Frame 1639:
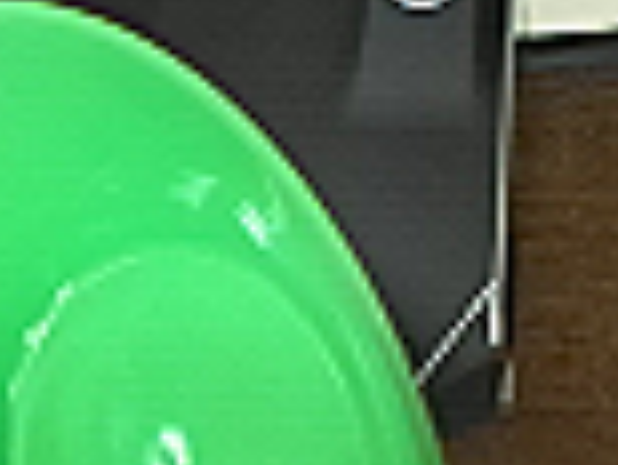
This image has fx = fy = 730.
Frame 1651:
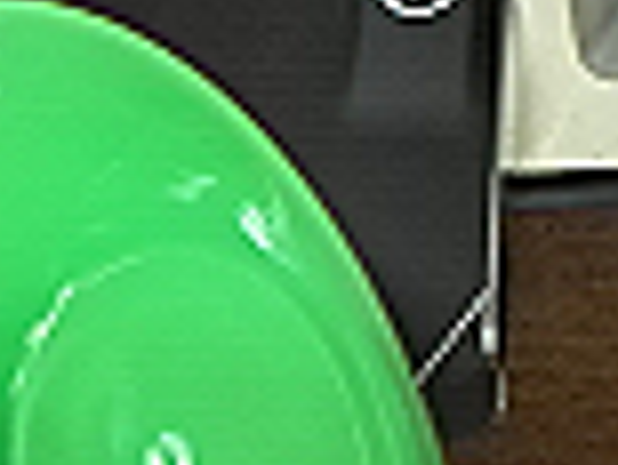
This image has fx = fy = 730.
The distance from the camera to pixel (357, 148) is 42.9 cm.
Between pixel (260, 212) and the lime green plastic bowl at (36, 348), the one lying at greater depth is the lime green plastic bowl at (36, 348).
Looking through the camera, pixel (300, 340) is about 15.2 cm away.
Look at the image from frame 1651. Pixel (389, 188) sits 41.9 cm from the camera.
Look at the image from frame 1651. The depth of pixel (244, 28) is 46.1 cm.
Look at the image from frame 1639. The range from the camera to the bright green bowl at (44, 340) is 18.3 cm.
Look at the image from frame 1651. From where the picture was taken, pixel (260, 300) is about 16.1 cm away.
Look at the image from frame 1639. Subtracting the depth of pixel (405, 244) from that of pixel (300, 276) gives -26.4 cm.
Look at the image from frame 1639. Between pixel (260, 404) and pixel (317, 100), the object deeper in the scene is pixel (317, 100).
